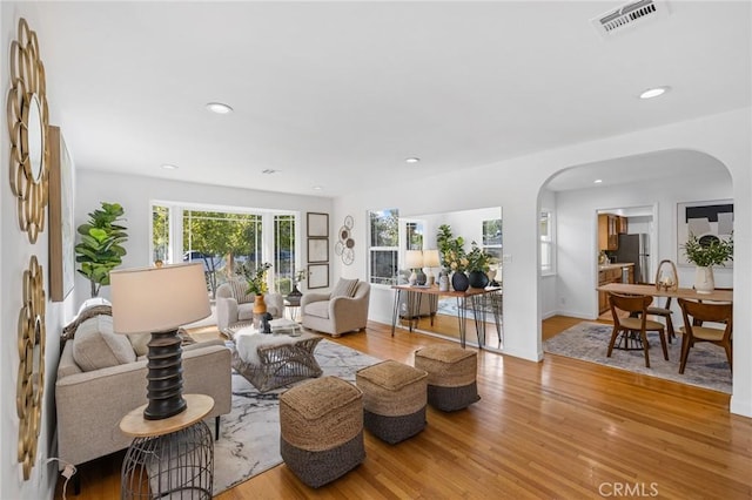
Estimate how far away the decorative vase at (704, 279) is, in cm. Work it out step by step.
Opposite edges: (704, 266), (704, 293)
True size ≈ 30.0 cm
Size in pixels = 293 - 266 = 27 px
Focal length ≈ 350 px
Depth = focal length * true size / size in pixels = 350 * 30.0 / 27 = 388.9 cm
